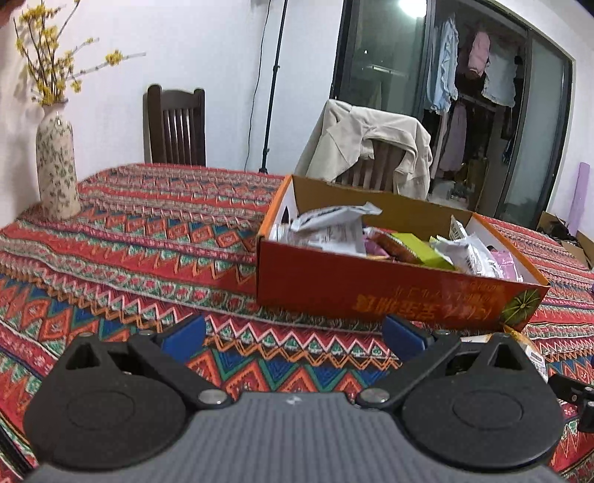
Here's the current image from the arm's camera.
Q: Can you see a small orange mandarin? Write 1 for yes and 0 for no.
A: 0
